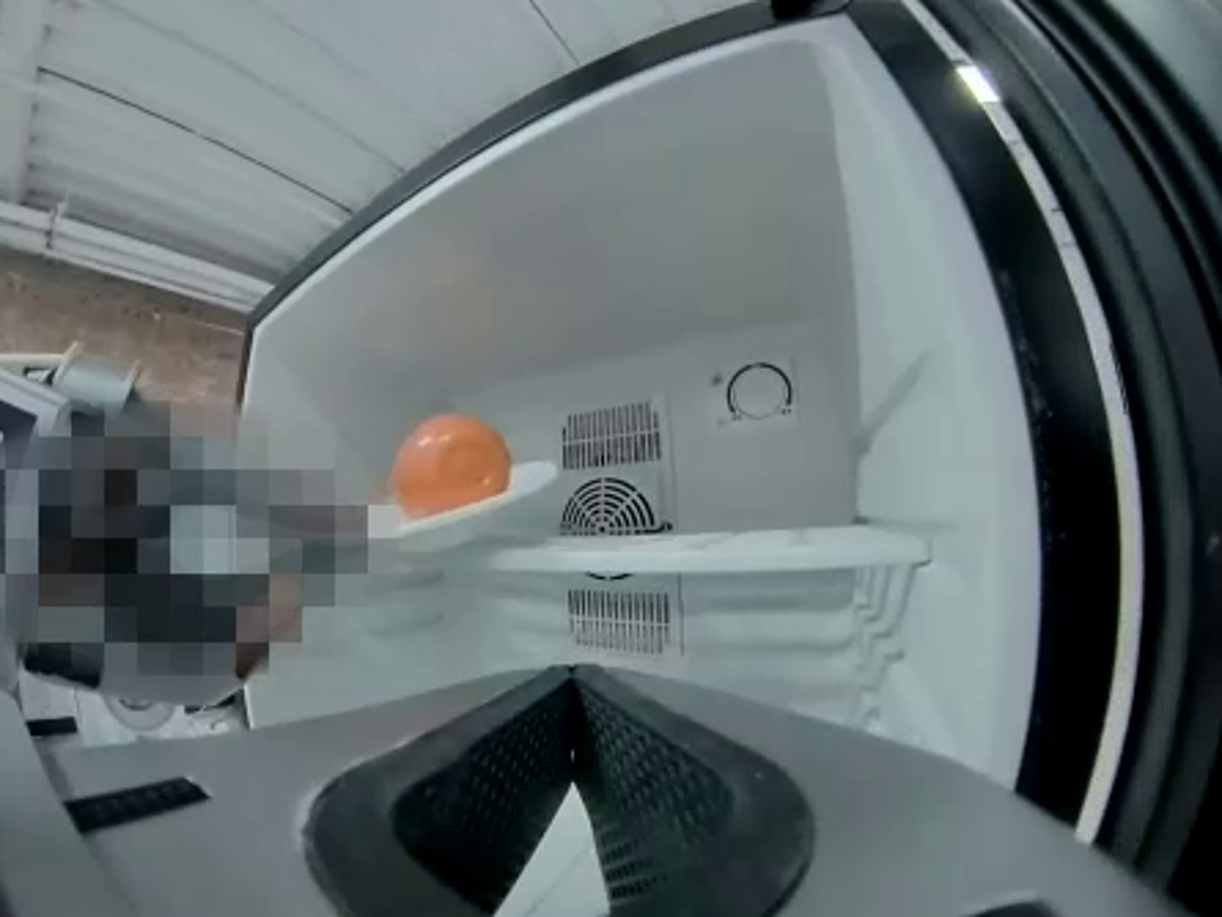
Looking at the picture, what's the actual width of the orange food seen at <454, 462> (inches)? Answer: It's about 1.8 inches across.
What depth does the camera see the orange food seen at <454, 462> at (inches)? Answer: Depth: 5.9 inches.
